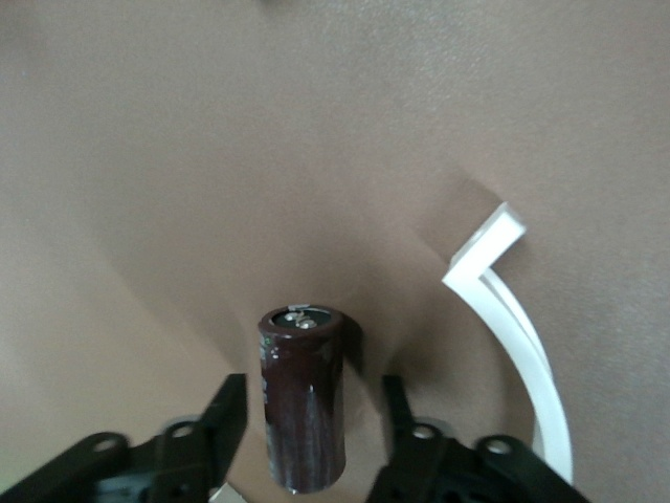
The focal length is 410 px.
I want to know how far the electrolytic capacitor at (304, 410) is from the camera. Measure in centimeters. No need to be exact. roughly 13 cm
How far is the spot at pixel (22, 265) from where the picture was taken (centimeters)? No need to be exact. roughly 21 cm
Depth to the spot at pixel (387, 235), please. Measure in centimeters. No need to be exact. roughly 14 cm
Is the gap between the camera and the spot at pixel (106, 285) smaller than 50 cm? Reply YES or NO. YES
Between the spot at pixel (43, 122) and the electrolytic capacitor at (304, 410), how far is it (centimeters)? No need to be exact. roughly 17 cm
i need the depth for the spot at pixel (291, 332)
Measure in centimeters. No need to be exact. roughly 13 cm
